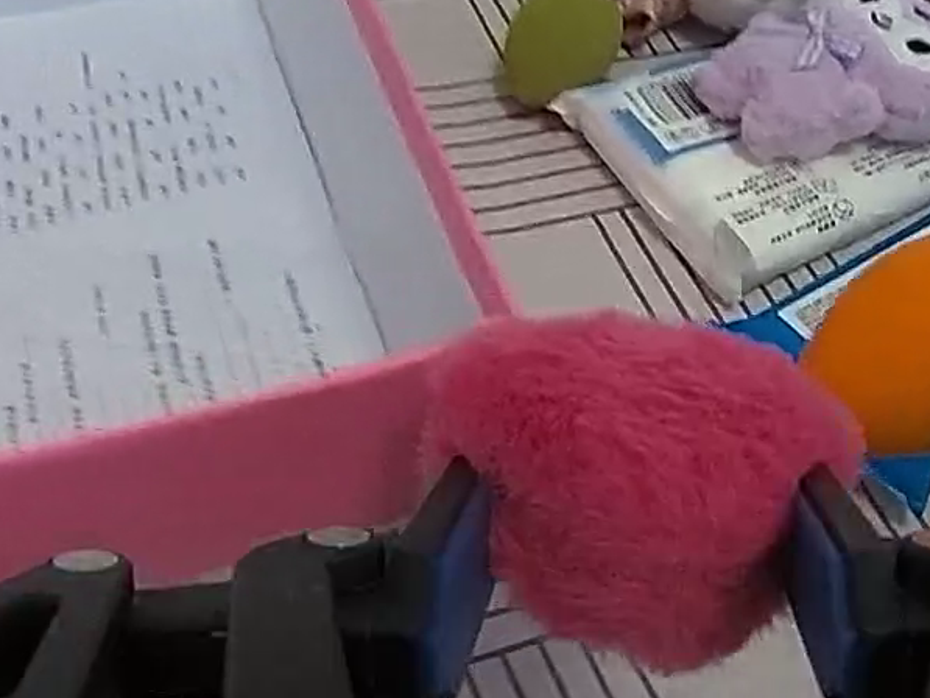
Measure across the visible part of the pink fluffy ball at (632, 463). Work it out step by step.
True size ~ 4.5 cm
Opposite edges: (571, 638), (682, 325)
Size in the image = sqrt((682 - 571)**2 + (638 - 325)**2) = 332 px
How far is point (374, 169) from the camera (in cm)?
28.9
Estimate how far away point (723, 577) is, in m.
0.141
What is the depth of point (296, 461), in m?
0.203
